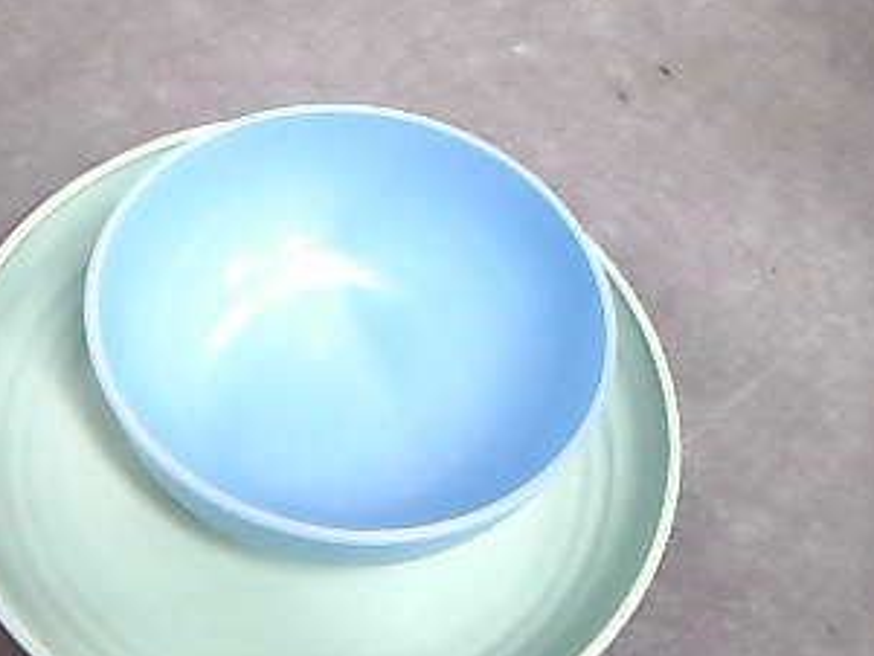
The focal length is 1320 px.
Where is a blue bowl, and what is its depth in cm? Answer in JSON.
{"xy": [355, 320], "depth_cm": 39.7}
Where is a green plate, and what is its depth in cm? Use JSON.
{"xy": [233, 654], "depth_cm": 32.0}
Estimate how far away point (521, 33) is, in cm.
49.9
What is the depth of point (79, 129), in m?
0.439
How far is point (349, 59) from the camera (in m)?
0.477
